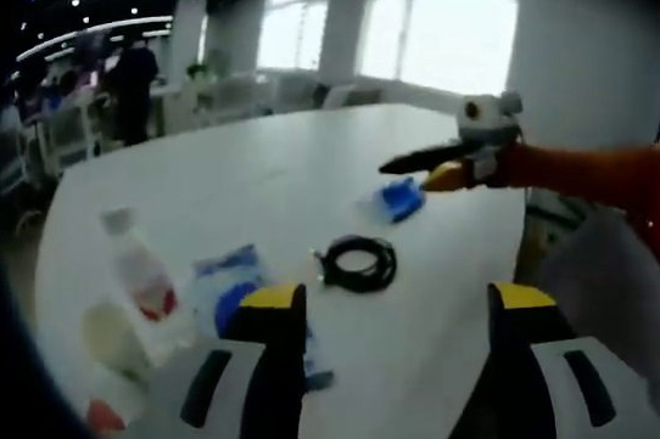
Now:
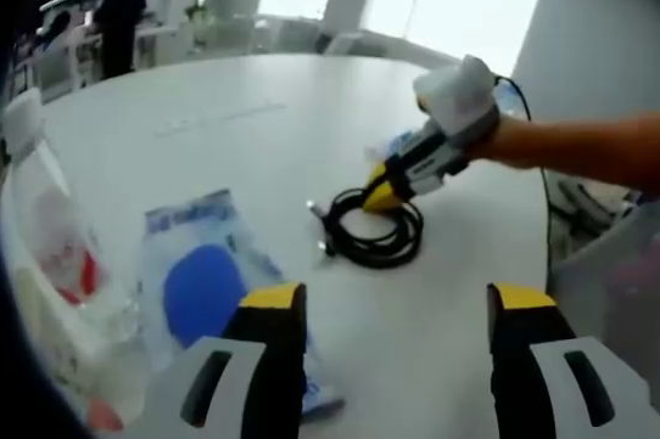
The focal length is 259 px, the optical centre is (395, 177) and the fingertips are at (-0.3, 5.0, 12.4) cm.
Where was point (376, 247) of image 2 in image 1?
[362, 277]
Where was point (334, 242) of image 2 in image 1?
[330, 276]
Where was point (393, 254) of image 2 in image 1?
[374, 281]
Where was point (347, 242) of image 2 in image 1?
[340, 275]
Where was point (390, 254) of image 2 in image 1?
[371, 281]
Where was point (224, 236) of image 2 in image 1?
[254, 276]
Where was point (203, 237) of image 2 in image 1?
[239, 277]
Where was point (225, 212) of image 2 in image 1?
[253, 260]
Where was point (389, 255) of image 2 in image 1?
[372, 282]
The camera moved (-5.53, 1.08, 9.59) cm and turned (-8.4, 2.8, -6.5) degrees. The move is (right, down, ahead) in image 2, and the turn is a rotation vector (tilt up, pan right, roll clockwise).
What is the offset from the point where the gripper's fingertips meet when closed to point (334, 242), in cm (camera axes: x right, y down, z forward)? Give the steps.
Match in image 1: (330, 276)
Lens distortion: too large to triangulate
Depth by eye ≈ 23.8 cm
Right of the camera ≈ -5.8 cm
Down from the camera ≈ 6.3 cm
Offset = (right, down, depth) − fingertips = (-5.8, 6.3, 23.8) − (-0.3, 5.0, 12.4) = (-5.5, 1.3, 11.4) cm
If I closed now, would that point be between the fingertips? no
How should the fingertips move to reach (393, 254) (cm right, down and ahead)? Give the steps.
Match in image 1: (374, 281)
Lens distortion: small
With the camera's turn undone = (374, 281) rotated by (8.4, -2.8, 6.5) degrees = (353, 236)
Parallax in x = 353 − 393 = -40 px
Pixels from centre = 353 − 395 = -42 px
Depth = (focal length × move right − pixels from centre × move ahead) ÷ parallax = (259 × (-5.53) − (-42) × 9.59) ÷ (-40) = (-1432.27 − (-402.78)) ÷ (-40) = -1029.49 ÷ (-40) = 25.7 cm
Right of the camera ≈ -0.1 cm
Down from the camera ≈ 8.0 cm
Offset = (right, down, depth) − fingertips = (-0.1, 8.0, 25.7) − (-0.3, 5.0, 12.4) = (0.2, 3.0, 13.3) cm
If I closed now, would that point be between the fingertips? no
